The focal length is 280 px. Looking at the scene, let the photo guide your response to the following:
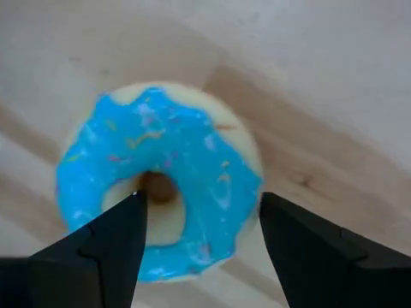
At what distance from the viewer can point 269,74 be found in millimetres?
114

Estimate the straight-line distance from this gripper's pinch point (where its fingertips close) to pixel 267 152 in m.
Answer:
0.035

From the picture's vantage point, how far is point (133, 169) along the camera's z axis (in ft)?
0.324

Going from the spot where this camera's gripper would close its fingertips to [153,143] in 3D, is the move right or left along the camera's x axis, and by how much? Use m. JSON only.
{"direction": "left", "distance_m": 0.018}

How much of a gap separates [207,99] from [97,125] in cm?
3.9

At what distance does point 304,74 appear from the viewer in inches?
4.47

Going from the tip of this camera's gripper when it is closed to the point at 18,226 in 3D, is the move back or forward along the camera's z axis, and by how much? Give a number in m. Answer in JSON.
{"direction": "forward", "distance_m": 0.028}

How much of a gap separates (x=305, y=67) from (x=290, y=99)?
13 mm

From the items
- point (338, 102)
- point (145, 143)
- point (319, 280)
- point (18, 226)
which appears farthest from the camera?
point (18, 226)

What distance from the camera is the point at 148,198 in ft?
0.368

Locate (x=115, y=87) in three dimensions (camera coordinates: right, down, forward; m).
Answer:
(-0.039, -0.029, 0.118)

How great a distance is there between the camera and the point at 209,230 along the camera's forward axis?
0.102 m

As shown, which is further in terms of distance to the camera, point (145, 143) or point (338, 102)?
point (338, 102)

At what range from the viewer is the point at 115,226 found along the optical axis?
73mm

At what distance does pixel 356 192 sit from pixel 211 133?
0.072 metres

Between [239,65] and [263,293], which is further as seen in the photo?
[263,293]

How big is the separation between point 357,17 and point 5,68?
0.147 m

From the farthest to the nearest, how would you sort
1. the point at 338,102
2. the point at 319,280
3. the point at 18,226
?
the point at 18,226, the point at 338,102, the point at 319,280

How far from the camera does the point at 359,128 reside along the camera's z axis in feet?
0.386

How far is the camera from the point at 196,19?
0.361 feet

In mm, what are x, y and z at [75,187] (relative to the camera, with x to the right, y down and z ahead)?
(-49, 12, 100)

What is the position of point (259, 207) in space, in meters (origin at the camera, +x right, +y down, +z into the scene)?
(0.020, 0.020, 0.106)

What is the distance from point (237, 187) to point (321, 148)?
0.147 ft

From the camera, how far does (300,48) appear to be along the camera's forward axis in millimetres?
111

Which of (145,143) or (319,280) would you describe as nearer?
(319,280)

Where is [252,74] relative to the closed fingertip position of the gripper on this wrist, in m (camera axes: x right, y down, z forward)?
(0.019, -0.051, 0.005)

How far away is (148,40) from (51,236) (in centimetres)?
10.9
